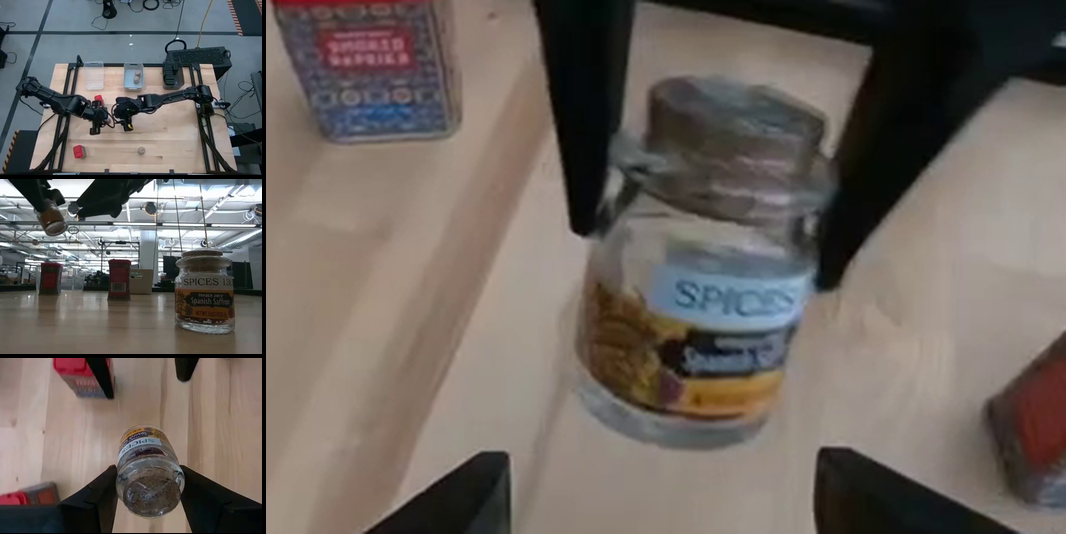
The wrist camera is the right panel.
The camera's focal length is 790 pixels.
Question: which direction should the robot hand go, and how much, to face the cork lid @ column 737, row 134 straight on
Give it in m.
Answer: right 0.014 metres, then up 0.044 metres

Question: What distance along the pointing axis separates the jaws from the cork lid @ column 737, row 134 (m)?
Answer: 0.033 metres

